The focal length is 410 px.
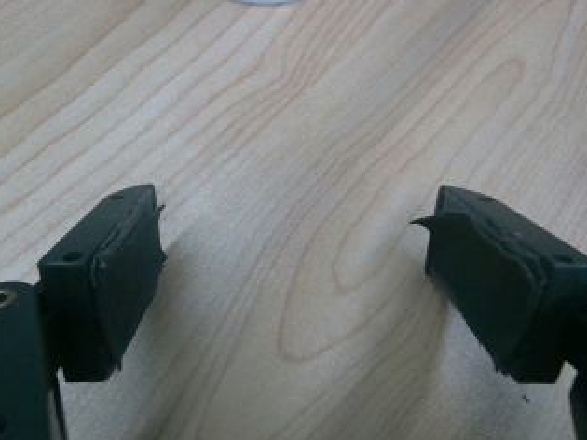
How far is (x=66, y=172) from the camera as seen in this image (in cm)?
11.2

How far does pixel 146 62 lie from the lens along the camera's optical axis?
13.1 cm

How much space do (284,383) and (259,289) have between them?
2.3 centimetres

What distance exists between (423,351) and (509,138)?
7.2 centimetres

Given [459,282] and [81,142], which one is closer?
[459,282]

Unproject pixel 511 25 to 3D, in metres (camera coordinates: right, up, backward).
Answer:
(0.078, 0.070, -0.149)

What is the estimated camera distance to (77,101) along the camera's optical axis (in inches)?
4.83

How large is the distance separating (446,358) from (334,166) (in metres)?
0.058

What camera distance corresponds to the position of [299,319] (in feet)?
0.324

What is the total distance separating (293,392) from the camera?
0.091 m

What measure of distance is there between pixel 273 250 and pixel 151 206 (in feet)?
0.111

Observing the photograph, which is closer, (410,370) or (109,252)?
(109,252)

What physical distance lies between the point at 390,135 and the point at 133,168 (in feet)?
0.252

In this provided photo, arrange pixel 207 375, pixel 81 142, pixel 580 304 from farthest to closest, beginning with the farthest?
pixel 81 142, pixel 207 375, pixel 580 304

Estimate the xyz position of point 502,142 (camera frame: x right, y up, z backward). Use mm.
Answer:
(63, 23, -126)

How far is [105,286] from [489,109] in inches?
4.85

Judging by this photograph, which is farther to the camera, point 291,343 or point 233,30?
point 233,30

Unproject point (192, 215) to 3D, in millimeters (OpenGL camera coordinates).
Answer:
(-27, 1, -109)

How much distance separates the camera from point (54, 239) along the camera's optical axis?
0.103 metres

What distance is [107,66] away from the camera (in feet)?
0.426

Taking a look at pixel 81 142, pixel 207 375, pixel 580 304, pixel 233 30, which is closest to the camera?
pixel 580 304

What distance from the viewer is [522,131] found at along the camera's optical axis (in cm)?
12.9

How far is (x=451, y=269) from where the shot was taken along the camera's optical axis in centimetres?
8.5
